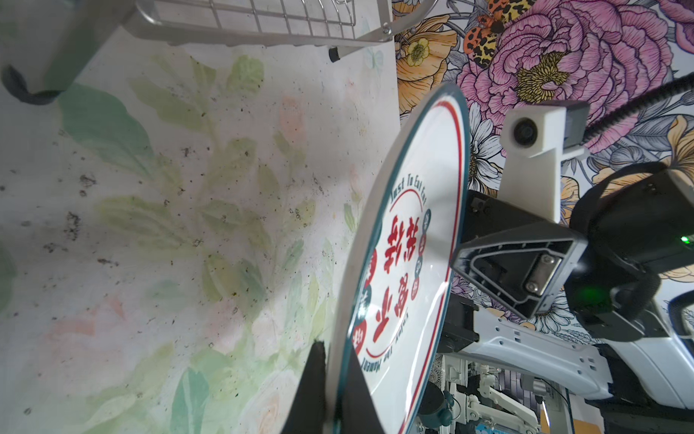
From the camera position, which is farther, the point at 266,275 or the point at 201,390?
the point at 266,275

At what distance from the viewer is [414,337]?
7.71 inches

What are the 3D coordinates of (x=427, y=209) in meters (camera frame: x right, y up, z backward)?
(0.052, 0.005, -0.167)

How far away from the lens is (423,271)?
0.637 ft

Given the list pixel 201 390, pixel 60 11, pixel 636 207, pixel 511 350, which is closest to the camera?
pixel 60 11

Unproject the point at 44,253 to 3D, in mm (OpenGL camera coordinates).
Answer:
(-137, -15, -108)

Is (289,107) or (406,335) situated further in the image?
(289,107)

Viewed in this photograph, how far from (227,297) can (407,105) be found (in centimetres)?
68.7

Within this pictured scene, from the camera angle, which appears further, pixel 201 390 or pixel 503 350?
pixel 503 350

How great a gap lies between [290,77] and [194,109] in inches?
4.94

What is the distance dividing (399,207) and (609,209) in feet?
0.689

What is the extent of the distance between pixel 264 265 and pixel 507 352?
40.1 cm

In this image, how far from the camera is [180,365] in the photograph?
0.161 meters

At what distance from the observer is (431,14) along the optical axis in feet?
2.148

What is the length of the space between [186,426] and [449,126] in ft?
0.784

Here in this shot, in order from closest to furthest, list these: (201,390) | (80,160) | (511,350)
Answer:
(80,160) < (201,390) < (511,350)

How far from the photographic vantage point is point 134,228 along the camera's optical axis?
0.456 feet

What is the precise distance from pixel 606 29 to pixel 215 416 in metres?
0.854

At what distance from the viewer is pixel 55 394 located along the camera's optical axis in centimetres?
11.1

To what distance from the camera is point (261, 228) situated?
0.226 meters

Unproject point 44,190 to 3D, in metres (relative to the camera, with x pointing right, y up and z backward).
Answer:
(-0.137, 0.011, -0.108)

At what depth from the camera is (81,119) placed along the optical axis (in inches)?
4.69

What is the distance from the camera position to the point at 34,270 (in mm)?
105
